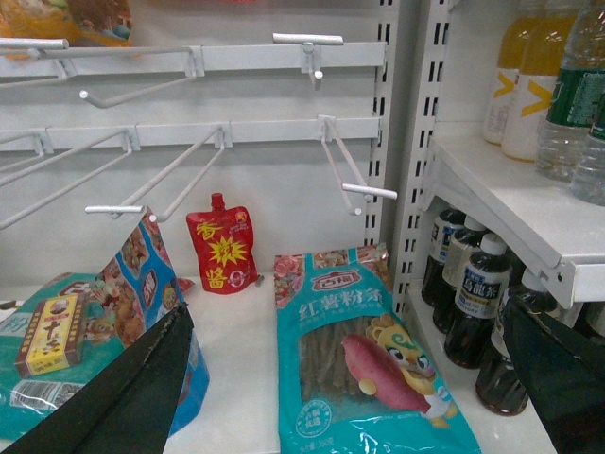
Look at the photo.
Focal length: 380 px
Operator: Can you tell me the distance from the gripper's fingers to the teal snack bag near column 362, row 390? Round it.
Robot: The gap is 14 in.
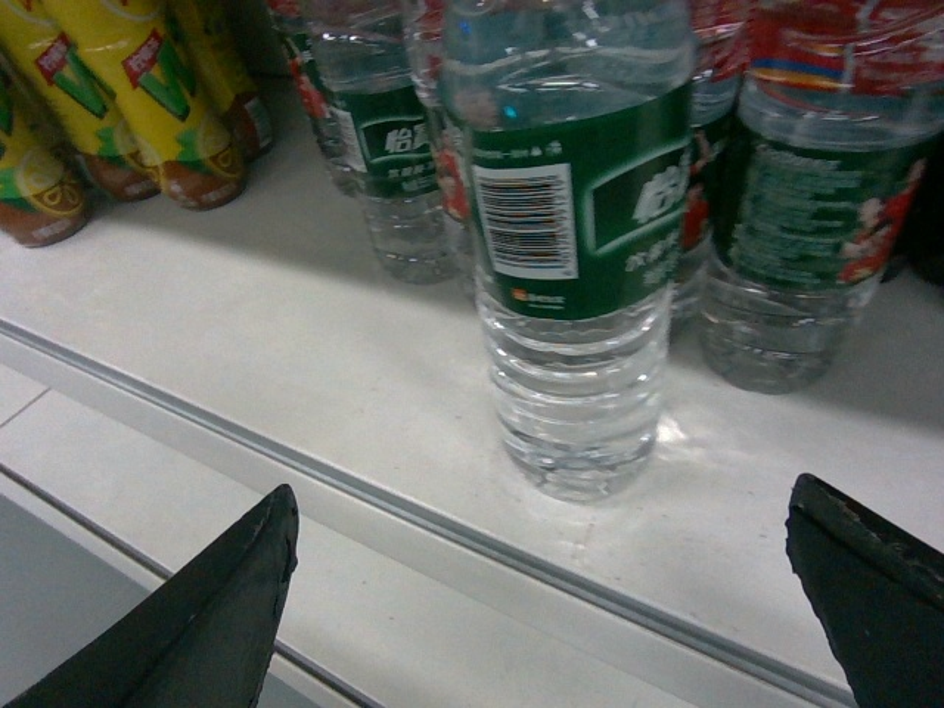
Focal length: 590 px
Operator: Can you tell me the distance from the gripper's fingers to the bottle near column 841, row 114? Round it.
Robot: The gap is 6 in.
